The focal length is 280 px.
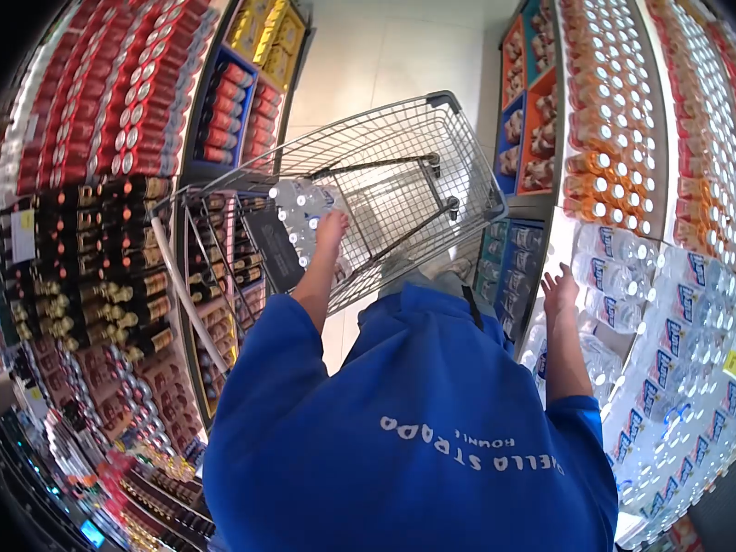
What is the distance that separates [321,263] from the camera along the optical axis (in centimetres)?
53.2

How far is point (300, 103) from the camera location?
136.0 centimetres

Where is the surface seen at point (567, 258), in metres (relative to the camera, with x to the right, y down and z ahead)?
(0.521, -0.051, 0.610)

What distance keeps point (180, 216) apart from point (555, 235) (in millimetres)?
1123

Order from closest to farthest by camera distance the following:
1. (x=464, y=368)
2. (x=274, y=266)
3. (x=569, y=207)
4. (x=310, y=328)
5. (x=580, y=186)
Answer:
(x=464, y=368), (x=310, y=328), (x=580, y=186), (x=569, y=207), (x=274, y=266)

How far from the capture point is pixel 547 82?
2.295 ft

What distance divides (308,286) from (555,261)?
602 mm

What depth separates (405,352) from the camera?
1.195ft

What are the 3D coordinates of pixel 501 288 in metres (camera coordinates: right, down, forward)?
(0.509, 0.044, 1.002)

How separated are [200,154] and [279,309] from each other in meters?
0.905

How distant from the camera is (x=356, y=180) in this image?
967 mm

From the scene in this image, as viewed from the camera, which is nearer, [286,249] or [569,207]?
[569,207]

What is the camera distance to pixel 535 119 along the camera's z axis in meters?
0.841

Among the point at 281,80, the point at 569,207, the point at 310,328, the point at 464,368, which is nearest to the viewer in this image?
the point at 464,368

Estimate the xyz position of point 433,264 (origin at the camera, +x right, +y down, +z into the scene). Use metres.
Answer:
(0.340, -0.060, 1.450)

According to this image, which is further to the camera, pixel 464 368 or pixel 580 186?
pixel 580 186

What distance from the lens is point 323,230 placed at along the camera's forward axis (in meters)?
0.589

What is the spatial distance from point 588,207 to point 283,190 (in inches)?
34.74

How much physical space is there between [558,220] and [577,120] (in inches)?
11.30

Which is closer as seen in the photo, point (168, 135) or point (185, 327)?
point (168, 135)

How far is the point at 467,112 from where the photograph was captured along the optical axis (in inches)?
50.06

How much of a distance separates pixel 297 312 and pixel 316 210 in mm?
537

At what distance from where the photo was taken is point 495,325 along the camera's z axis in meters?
0.571
